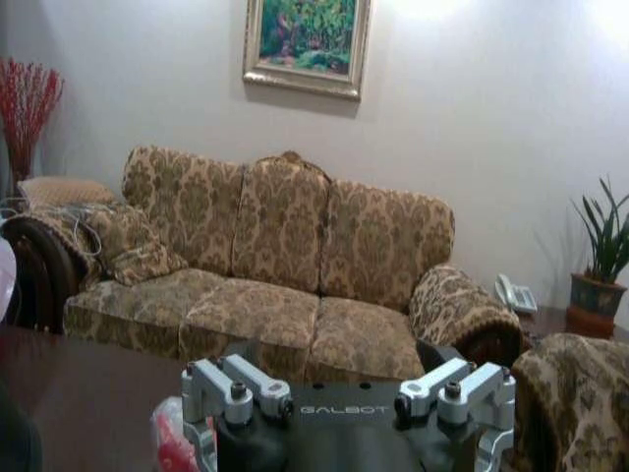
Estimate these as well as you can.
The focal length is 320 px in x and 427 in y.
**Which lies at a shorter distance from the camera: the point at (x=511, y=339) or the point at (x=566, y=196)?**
The point at (x=511, y=339)

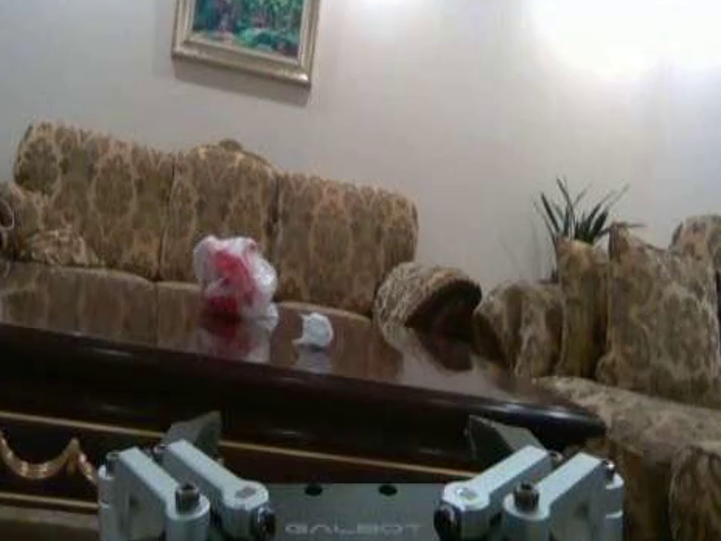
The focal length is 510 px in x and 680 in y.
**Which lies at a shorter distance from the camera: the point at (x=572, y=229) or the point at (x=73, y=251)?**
The point at (x=73, y=251)

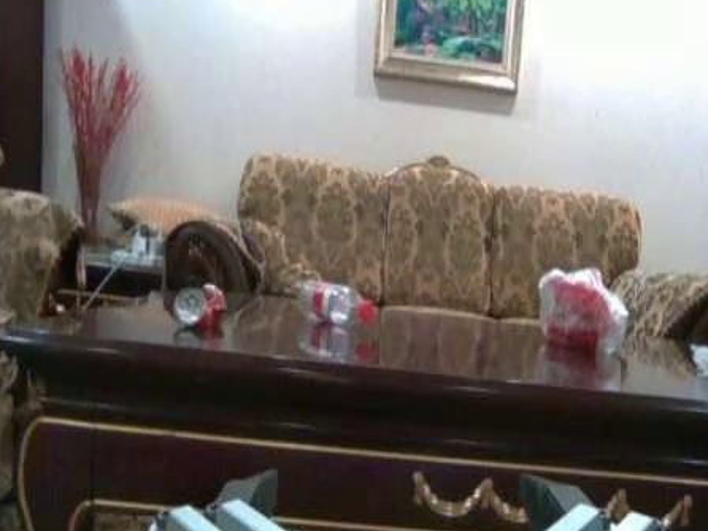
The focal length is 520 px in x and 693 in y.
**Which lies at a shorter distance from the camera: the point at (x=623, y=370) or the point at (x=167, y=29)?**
The point at (x=623, y=370)

